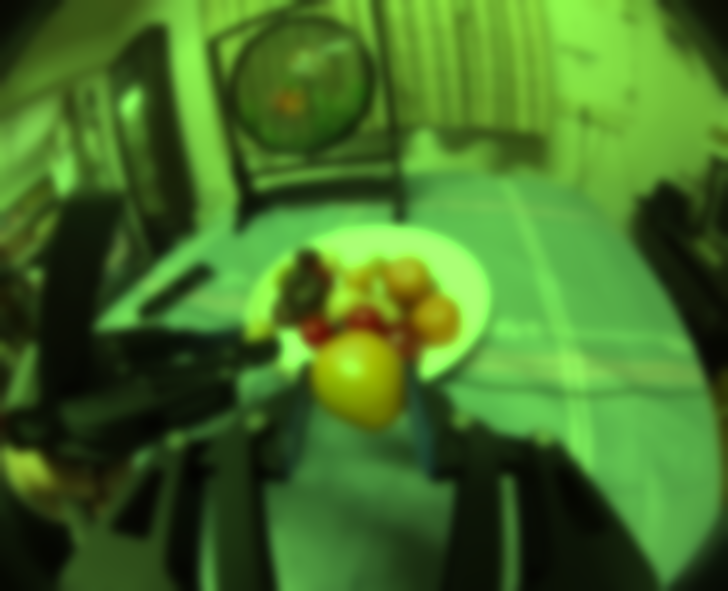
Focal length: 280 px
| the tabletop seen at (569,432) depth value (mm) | 156 |
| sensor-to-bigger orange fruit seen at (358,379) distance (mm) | 98 |
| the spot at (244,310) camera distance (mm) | 315 |
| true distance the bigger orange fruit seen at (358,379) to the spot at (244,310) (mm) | 257 |
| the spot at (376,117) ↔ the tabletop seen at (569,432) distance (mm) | 1023 |
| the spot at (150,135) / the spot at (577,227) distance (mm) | 1840 |
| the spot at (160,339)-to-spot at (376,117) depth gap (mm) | 703 |
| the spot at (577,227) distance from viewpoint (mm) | 357 |
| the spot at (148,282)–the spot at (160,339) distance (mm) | 397 |
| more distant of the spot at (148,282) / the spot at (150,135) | spot at (150,135) |
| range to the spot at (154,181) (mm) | 1218 |
